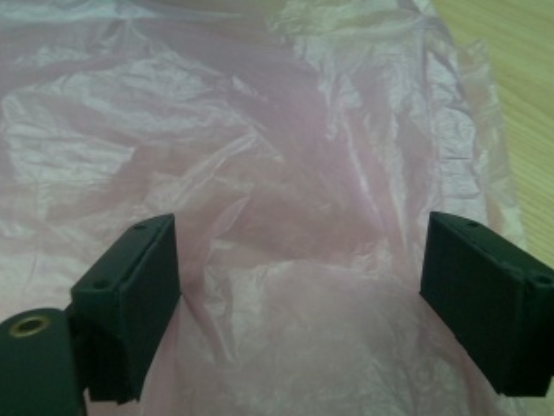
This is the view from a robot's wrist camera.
Q1. Determine whether the surface at (262, 160) is located at a distance greater than 30 centimetres from the camera.
A1. No

Q2. How far into the scene is the bag seen at (161, 130), counting from the camera? Don't guess: give "none" if it isn't shown.
A2. About 13.4 centimetres

